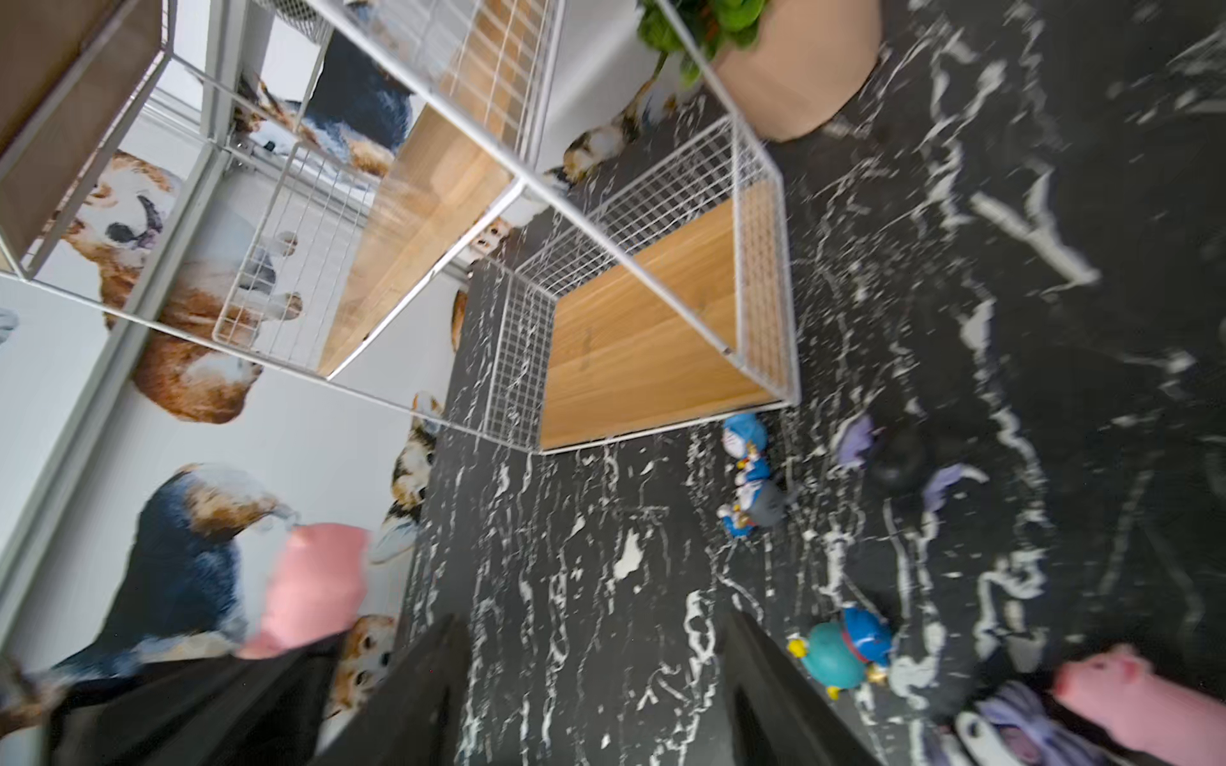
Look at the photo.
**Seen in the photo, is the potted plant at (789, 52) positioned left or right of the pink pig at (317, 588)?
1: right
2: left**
1

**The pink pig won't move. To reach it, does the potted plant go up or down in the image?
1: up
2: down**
2

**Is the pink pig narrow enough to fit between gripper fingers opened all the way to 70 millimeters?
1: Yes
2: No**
1

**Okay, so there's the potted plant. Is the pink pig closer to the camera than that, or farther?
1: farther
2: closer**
2

